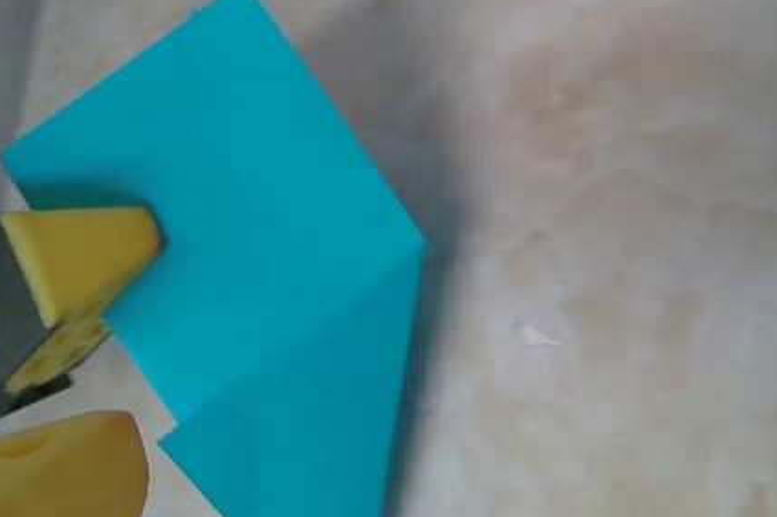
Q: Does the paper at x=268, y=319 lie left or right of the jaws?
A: Left
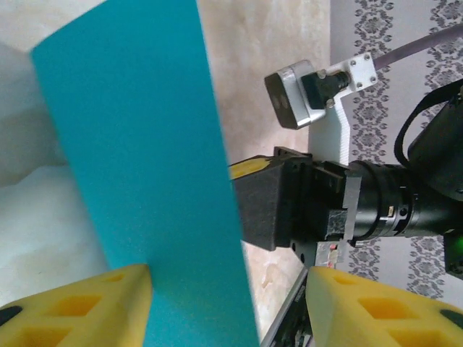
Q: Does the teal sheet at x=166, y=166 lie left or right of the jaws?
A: Left
